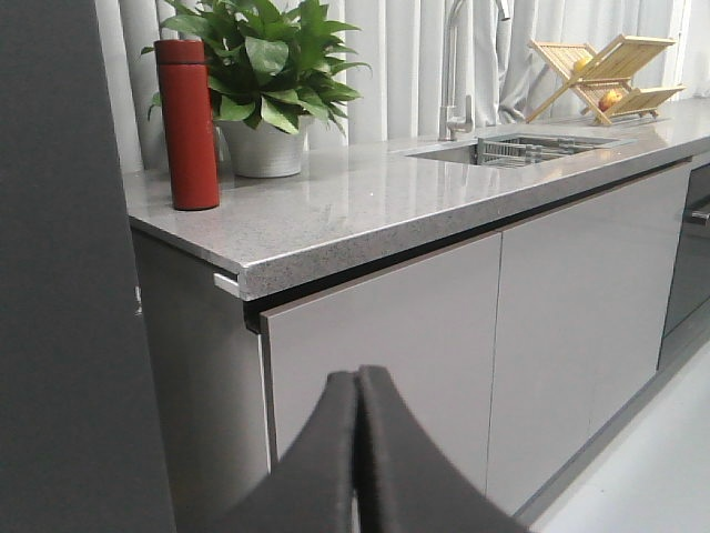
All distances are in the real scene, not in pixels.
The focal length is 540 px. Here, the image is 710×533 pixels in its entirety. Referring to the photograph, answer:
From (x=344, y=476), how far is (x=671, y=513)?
168.9cm

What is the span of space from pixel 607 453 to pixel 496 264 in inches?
40.79

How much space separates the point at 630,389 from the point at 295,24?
4.433ft

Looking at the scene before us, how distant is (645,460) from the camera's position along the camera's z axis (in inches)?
62.88

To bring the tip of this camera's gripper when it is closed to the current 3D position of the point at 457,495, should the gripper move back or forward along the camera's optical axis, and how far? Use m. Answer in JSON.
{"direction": "back", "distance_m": 0.048}

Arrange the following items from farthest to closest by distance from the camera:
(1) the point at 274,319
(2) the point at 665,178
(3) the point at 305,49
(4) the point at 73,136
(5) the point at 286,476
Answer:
1. (2) the point at 665,178
2. (3) the point at 305,49
3. (1) the point at 274,319
4. (4) the point at 73,136
5. (5) the point at 286,476

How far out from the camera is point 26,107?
40.5 cm

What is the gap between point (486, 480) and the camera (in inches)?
42.45

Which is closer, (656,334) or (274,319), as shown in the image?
(274,319)

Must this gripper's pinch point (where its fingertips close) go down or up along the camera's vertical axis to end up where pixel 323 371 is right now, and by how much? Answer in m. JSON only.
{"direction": "down", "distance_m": 0.120}

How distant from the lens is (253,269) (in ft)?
1.95

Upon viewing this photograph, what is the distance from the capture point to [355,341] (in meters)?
0.73

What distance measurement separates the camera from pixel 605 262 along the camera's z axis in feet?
4.06

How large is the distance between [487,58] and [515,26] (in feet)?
0.62

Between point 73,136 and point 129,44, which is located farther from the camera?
point 129,44

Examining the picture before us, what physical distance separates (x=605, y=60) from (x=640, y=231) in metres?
0.65

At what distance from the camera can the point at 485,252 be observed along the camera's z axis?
896mm

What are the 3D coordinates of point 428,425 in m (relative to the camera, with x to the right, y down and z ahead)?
(0.114, 0.281, 0.897)

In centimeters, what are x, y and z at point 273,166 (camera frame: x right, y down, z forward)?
(-16.3, -16.9, 103.2)

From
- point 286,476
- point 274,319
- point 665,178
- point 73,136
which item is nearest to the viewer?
point 286,476

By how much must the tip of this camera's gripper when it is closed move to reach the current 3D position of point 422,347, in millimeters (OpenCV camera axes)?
(96, 110, 721)

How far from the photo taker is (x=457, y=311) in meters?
0.88

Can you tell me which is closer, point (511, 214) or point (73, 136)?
point (73, 136)

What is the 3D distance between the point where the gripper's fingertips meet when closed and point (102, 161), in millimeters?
405

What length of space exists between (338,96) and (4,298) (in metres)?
0.73

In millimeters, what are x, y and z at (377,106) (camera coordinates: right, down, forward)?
(50, -405, 1479)

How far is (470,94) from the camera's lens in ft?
5.17
